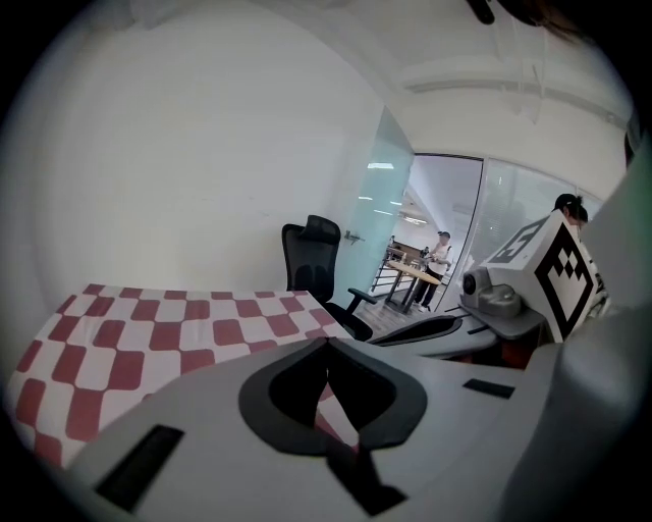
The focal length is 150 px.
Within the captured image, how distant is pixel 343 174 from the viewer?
3.878 ft

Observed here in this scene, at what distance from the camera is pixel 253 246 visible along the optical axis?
0.957m

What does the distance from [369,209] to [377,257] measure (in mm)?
660

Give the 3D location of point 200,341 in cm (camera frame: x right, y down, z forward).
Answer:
(-25.7, 16.3, 24.4)

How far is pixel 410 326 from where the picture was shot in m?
0.126

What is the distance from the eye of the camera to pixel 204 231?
739 millimetres

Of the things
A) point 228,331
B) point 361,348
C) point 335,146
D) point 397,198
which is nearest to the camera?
point 361,348

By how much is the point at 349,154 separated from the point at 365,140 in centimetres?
24.4

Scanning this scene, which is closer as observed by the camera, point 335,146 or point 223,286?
point 223,286

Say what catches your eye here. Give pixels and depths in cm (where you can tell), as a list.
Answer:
- person (440,256): 271.9 cm
- long table (413,270): 246.5 cm
- frosted glass partition (392,215)

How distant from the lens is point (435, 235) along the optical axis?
112.87 inches

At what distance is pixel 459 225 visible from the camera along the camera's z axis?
240.7 cm

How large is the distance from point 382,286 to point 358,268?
1.615 metres

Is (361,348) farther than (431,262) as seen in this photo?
No

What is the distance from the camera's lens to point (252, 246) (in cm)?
95.2

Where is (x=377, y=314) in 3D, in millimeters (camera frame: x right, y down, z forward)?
(809, 818, 2253)

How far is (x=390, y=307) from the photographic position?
2635 mm

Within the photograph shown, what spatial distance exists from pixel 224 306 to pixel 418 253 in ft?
11.499
